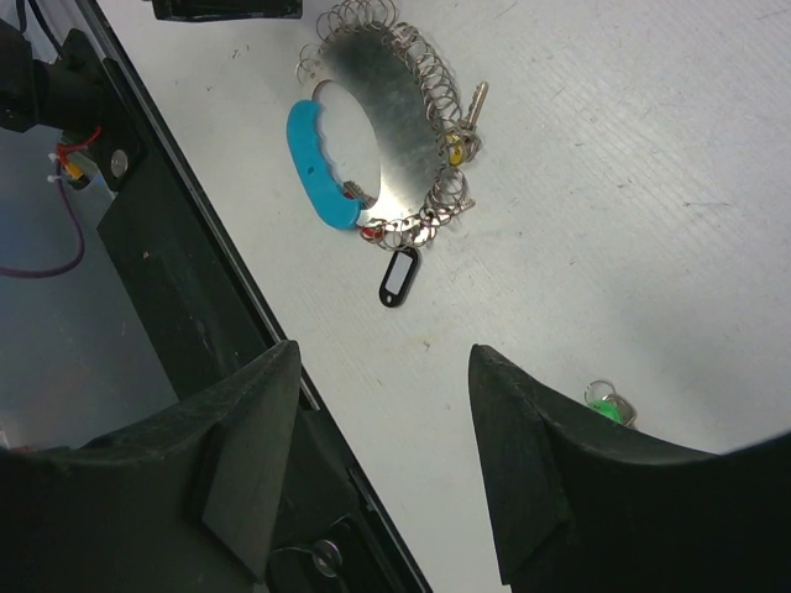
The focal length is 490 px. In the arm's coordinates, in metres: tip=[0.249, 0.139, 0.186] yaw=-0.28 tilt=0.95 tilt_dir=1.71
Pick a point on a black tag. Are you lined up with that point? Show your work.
Black tag: at (397, 274)
Spot straight below the gripper: (530, 317)
Offset right in the image: about -0.097 m
Offset up in the image: about 0.027 m
Image right, in the arm's axes = (cos(yaw), sin(yaw)) = (cos(-0.28), sin(-0.28)) = (0.961, -0.276)
Image up, in the arm's axes = (-sin(yaw), cos(yaw)) = (0.276, 0.961)
Move = offset right * image right + offset up * image up = -0.097 * (0.961, -0.276) + 0.027 * (0.276, 0.961) = (-0.086, 0.053) m
Goal = tip + move = (0.249, 0.139) + (-0.086, 0.053) = (0.163, 0.192) m
Distance to move = sqrt((-0.086)^2 + 0.053^2) = 0.101 m
Lined up (within 0.02 m)? 0.101 >= 0.02, so no
